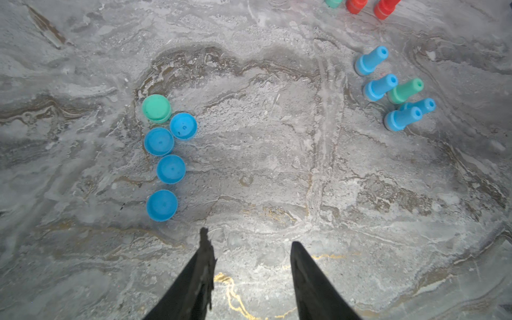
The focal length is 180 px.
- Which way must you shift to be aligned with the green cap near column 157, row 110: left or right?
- left
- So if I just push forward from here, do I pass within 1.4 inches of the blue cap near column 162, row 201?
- nope
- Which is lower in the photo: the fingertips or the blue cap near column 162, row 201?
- the fingertips
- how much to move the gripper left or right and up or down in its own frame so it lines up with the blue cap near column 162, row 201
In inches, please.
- left by 3.3 inches; down by 1.0 inches
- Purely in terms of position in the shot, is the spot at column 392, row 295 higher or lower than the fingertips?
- lower
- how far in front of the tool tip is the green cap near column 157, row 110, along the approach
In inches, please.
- around 4.6 inches
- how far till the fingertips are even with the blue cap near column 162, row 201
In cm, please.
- around 6.6 centimeters
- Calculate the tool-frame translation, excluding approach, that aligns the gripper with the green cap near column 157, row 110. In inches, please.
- left by 3.7 inches; up by 1.6 inches
